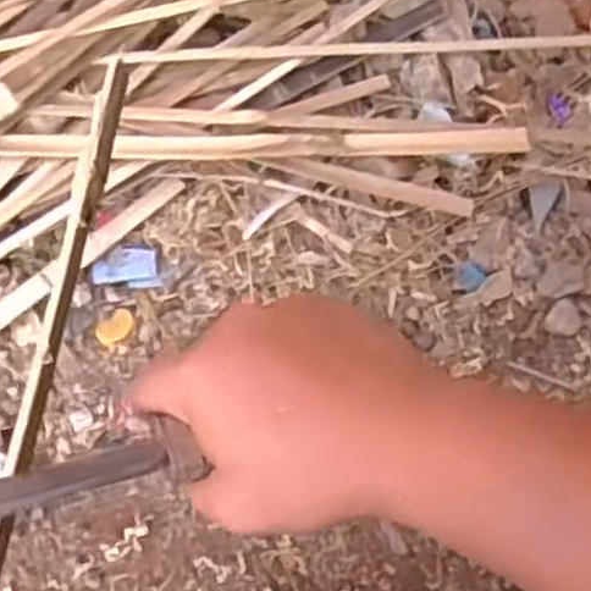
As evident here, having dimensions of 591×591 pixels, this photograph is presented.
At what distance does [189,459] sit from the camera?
1.222 feet

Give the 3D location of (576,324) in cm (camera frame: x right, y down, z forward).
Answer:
(27.2, 2.8, 88.0)

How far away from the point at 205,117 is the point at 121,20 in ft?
0.43

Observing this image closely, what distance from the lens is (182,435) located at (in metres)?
0.37

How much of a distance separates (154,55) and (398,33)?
0.25 m

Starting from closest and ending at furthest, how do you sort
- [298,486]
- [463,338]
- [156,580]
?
[298,486] → [156,580] → [463,338]

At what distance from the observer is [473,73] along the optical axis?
3.105 ft

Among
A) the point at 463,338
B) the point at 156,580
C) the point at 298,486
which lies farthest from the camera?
the point at 463,338

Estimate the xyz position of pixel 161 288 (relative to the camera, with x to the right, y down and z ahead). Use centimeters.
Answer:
(-13.1, -0.7, 92.6)

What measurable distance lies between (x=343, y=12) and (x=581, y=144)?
0.947 feet

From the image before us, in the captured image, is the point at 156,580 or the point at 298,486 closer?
the point at 298,486

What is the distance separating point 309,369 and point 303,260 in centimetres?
57.5

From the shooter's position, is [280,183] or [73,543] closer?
[73,543]

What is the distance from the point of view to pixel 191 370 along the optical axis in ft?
1.18

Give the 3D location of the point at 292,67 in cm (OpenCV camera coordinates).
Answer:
(-0.2, -23.0, 94.4)

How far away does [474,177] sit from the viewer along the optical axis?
92.8 centimetres

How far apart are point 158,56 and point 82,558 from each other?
49.9 cm

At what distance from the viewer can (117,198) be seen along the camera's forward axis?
0.95 m

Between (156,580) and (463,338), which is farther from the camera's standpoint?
(463,338)

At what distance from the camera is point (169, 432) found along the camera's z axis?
0.37 meters

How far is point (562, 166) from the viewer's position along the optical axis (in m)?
0.92

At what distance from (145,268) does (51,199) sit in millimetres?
114

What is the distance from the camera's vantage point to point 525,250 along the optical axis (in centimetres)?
91.8
